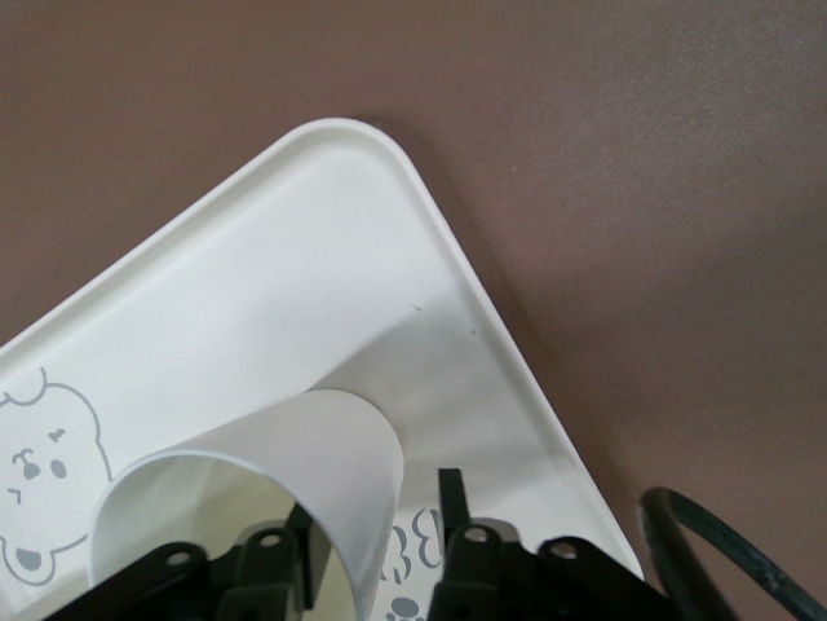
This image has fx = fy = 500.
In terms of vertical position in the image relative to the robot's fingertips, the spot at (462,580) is further down.
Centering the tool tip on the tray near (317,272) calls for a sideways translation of 2.7 cm to the left.
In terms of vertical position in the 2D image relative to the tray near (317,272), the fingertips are further down.
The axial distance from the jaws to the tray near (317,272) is 3.8 cm.
